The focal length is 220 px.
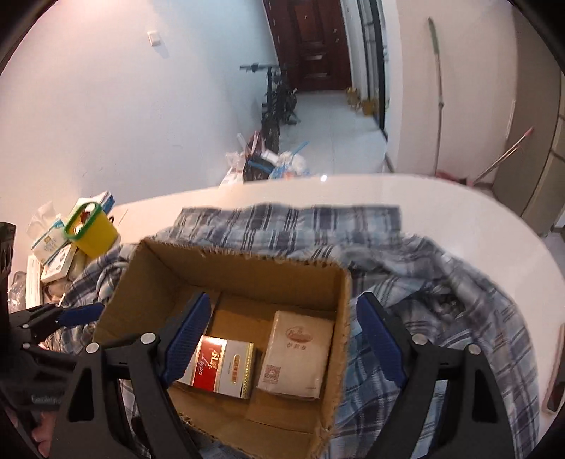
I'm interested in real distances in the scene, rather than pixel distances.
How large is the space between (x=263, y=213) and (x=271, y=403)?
0.248 m

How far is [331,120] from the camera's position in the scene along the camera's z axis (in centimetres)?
226.4

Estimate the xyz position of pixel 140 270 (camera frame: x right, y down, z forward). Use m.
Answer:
(-0.153, 0.038, 0.198)

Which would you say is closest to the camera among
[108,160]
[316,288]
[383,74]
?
[316,288]

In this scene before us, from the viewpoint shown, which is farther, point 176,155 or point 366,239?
point 176,155

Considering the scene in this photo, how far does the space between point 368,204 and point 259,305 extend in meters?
0.215

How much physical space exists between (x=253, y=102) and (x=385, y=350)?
2.409 metres

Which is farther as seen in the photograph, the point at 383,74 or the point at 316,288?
the point at 383,74

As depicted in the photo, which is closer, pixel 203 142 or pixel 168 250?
pixel 168 250

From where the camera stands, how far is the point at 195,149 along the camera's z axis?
1188mm

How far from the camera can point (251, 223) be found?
0.315 metres

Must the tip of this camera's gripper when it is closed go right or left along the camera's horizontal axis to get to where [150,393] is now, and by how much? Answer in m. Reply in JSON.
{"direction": "left", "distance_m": 0.041}

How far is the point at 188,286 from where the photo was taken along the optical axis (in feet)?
0.838

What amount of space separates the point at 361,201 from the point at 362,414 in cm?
28.1

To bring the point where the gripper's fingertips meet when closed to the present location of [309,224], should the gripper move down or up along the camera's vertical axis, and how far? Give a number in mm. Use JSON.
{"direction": "up", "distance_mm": 53}

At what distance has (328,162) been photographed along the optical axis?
5.559 feet

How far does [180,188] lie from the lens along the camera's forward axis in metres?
1.086

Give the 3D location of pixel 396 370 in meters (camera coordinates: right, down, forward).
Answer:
(0.043, 0.051, 0.062)

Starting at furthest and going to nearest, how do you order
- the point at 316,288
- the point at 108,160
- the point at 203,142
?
the point at 203,142
the point at 108,160
the point at 316,288

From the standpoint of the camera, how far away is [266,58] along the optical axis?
7.454ft

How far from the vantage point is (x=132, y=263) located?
0.188 meters

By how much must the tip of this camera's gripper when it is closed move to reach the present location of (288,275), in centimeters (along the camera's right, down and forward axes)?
(0.4, -0.6, 3.7)

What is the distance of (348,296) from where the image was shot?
129 millimetres

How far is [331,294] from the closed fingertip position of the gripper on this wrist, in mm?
60

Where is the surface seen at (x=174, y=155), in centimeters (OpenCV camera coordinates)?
(-57.9, -43.4, 101.5)

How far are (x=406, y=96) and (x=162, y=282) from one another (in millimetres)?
1401

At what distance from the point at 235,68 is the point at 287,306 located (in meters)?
2.127
